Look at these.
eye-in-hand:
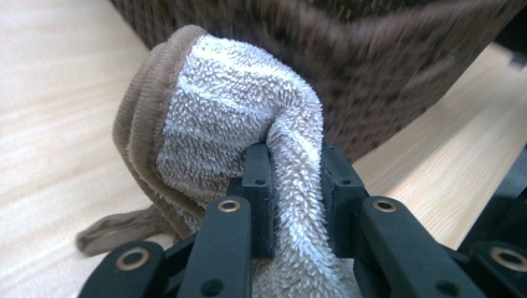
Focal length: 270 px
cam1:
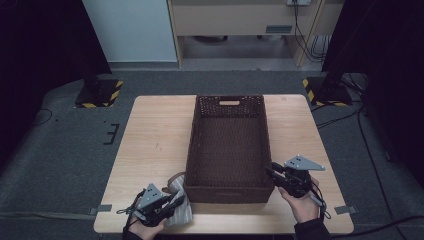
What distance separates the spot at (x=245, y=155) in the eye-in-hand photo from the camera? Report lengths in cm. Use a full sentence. The image puts the spot at (x=245, y=155) in the eye-in-hand photo at a depth of 9.8 centimetres.
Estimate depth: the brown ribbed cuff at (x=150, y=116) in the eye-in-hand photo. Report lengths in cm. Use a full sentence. The depth at the brown ribbed cuff at (x=150, y=116) in the eye-in-hand photo is 9.1 centimetres.
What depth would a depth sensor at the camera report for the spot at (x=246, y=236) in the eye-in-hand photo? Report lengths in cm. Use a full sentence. Seen from the camera, the spot at (x=246, y=236) in the eye-in-hand photo lies at a depth of 6.0 centimetres.
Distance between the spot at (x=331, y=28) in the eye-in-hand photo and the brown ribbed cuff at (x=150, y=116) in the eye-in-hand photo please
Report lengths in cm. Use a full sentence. The direct distance between the spot at (x=331, y=28) in the eye-in-hand photo and the brown ribbed cuff at (x=150, y=116) in the eye-in-hand photo works out to 7.8 centimetres.
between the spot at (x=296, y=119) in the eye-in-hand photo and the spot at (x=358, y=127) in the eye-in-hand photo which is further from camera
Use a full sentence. Of the spot at (x=296, y=119) in the eye-in-hand photo and the spot at (x=358, y=127) in the eye-in-hand photo, the one with the larger depth is the spot at (x=358, y=127) in the eye-in-hand photo.
